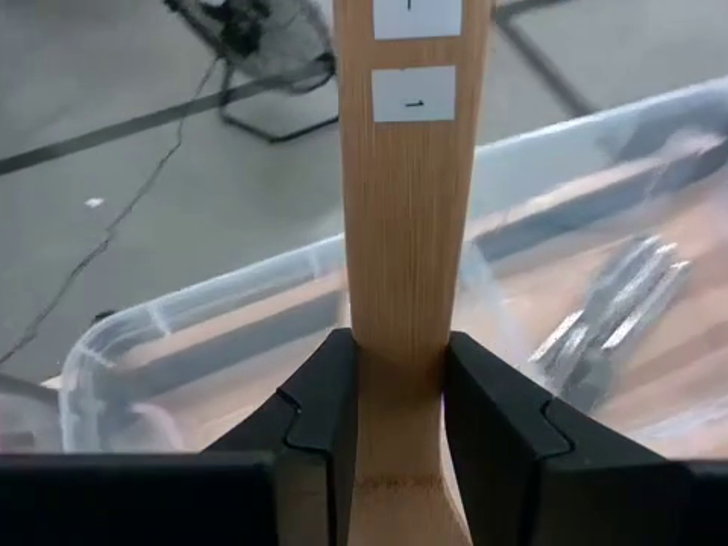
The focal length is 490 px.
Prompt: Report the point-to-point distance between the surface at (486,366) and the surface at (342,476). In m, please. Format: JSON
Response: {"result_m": 0.031}

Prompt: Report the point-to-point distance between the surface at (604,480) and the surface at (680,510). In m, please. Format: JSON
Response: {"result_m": 0.010}

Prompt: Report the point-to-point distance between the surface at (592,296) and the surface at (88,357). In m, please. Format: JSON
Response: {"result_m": 0.372}

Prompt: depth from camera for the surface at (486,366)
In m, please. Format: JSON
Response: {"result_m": 0.086}

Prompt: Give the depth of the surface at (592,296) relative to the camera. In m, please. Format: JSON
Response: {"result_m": 0.414}

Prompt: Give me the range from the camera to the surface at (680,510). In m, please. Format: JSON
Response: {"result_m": 0.037}

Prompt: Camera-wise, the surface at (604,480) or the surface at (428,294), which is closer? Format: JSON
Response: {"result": "surface at (604,480)"}

